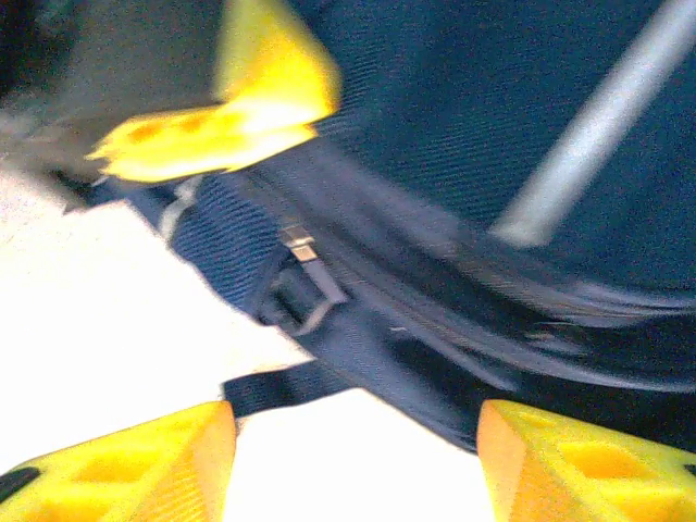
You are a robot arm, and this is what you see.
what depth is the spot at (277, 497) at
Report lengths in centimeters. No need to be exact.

25

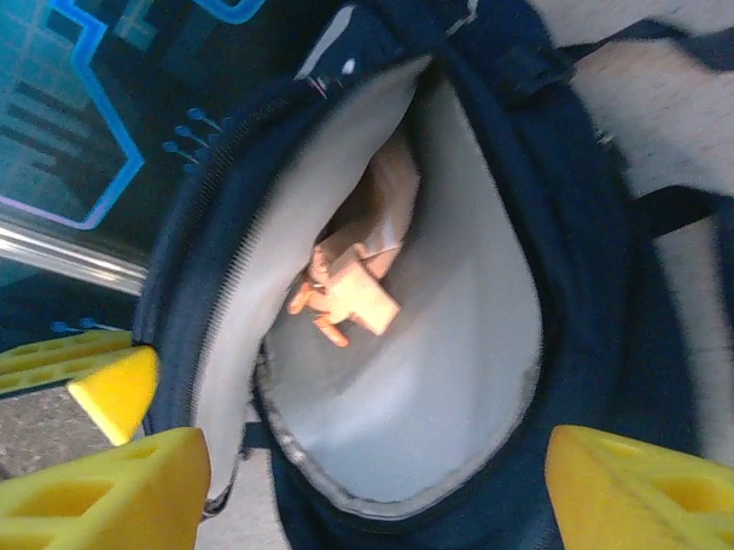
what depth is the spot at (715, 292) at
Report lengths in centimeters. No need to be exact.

23

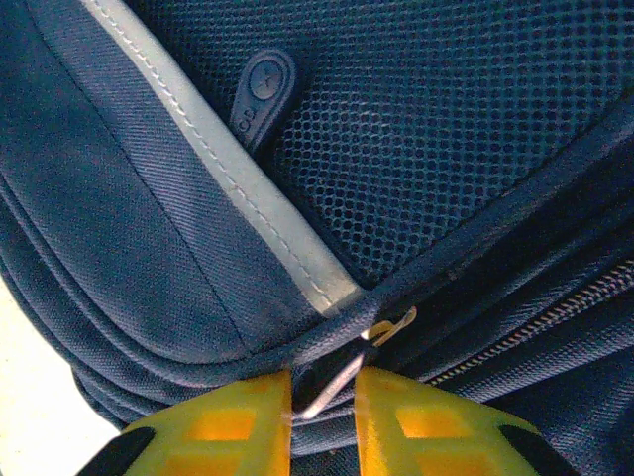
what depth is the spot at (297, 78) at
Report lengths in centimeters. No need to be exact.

8

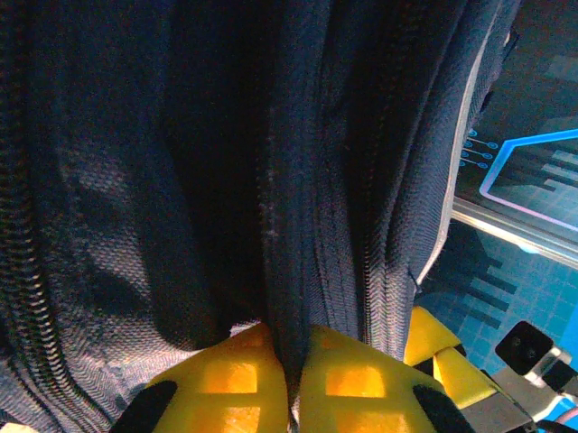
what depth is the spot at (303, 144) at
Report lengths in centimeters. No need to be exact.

7

